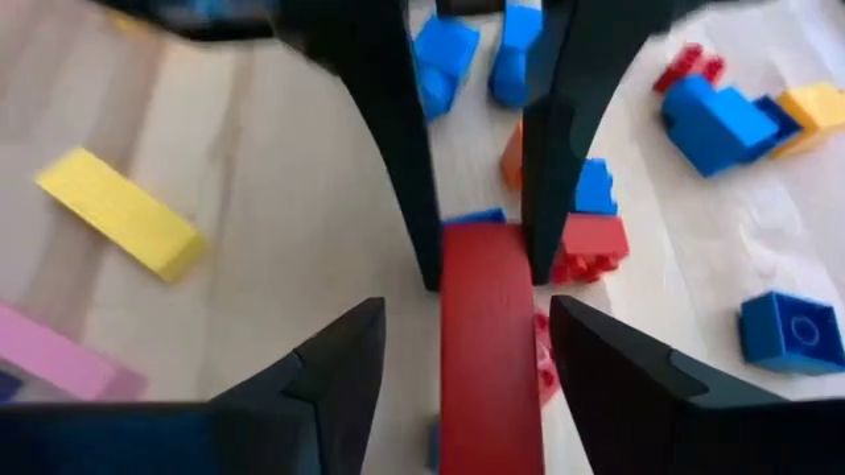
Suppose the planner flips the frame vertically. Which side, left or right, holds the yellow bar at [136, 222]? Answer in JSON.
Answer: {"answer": "left"}
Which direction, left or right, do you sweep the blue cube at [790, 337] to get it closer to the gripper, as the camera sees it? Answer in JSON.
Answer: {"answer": "left"}
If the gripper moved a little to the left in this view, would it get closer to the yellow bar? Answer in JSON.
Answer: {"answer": "yes"}
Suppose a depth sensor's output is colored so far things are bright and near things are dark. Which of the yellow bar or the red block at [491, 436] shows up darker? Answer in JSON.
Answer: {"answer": "the red block"}
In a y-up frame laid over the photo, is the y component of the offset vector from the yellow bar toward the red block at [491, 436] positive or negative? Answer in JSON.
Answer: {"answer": "negative"}
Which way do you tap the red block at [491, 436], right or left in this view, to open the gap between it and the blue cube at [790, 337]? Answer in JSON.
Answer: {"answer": "left"}
